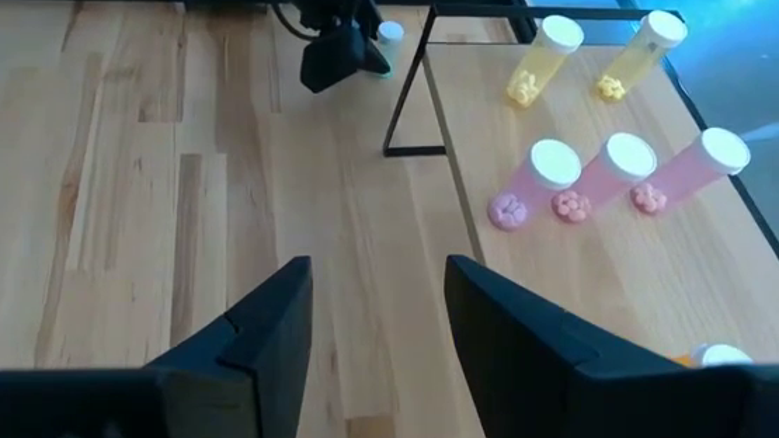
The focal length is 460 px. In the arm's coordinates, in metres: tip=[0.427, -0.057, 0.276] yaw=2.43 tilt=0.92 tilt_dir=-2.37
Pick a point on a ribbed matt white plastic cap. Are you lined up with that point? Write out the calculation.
Ribbed matt white plastic cap: pixel (629, 157)
Where the gripper would land, going straight down: (316, 411)
Error right in the image: about 0.145 m
Error up in the image: about 0.097 m
Image right, in the arm's axes = (cos(yaw), sin(yaw)) = (cos(2.43), sin(2.43)) = (-0.757, 0.653)
Image up, in the arm's axes = (-sin(yaw), cos(yaw)) = (-0.653, -0.757)
Move = error right * image right + error up * image up = 0.145 * (-0.757, 0.653) + 0.097 * (-0.653, -0.757) = (-0.173, 0.021) m
New position = tip + move = (0.427, -0.057) + (-0.173, 0.021) = (0.254, -0.036) m
Length of the move = sqrt((-0.173)^2 + 0.021^2) = 0.174 m
Lined up (within 0.02 m)? 0.174 >= 0.02, so no
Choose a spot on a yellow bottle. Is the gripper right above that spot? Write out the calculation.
Yellow bottle: pixel (560, 34)
Where the gripper would land, going straight down: (316, 411)
Error right in the image: about 0.129 m
Error up in the image: about 0.187 m
Image right, in the arm's axes = (cos(yaw), sin(yaw)) = (cos(2.43), sin(2.43)) = (-0.757, 0.653)
Image up, in the arm's axes = (-sin(yaw), cos(yaw)) = (-0.653, -0.757)
Move = error right * image right + error up * image up = 0.129 * (-0.757, 0.653) + 0.187 * (-0.653, -0.757) = (-0.220, -0.057) m
New position = tip + move = (0.427, -0.057) + (-0.220, -0.057) = (0.207, -0.114) m
Length of the move = sqrt((-0.220)^2 + (-0.057)^2) = 0.227 m
Lined up (within 0.02 m)? 0.227 >= 0.02, so no
